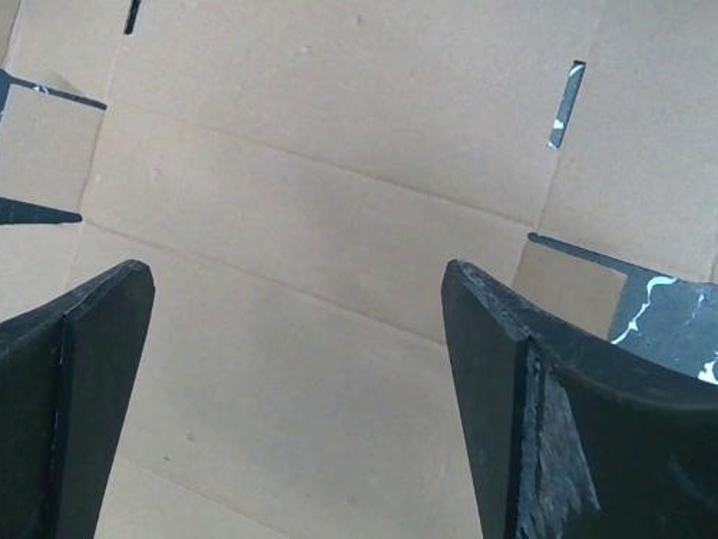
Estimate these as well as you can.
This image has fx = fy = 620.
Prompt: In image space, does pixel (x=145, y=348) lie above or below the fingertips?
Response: In the camera image, pixel (x=145, y=348) is below the fingertips.

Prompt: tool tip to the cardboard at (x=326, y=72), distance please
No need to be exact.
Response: It measures 4 in.

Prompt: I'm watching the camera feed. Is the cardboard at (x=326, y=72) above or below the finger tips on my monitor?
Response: The cardboard at (x=326, y=72) appears above the finger tips in the picture.

